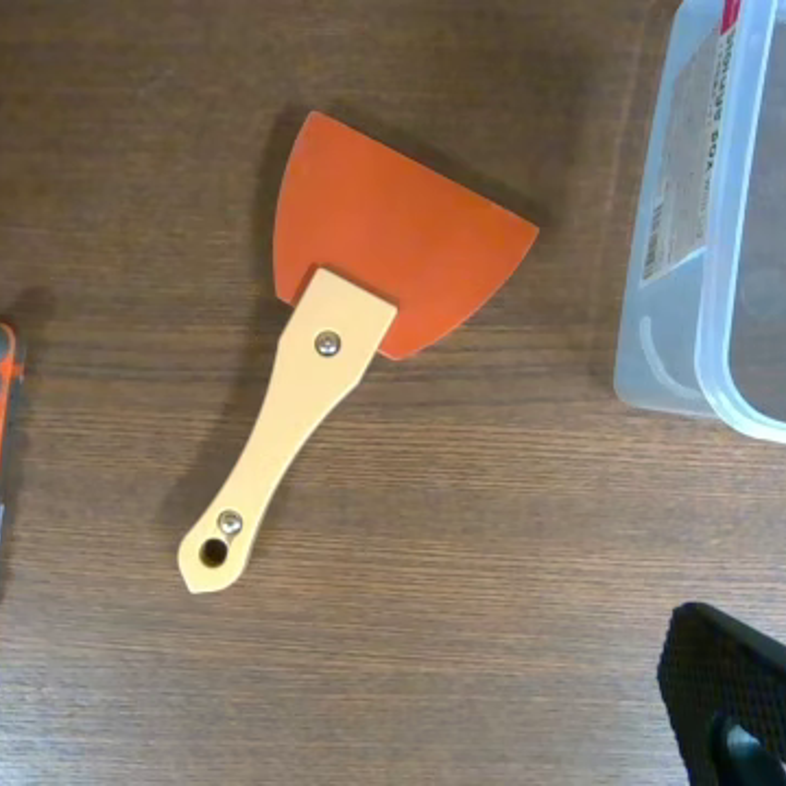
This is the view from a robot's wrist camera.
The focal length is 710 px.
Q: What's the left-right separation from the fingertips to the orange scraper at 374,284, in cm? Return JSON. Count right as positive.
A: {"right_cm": 1.6}
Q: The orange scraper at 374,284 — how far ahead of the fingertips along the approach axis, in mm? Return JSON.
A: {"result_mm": 187}
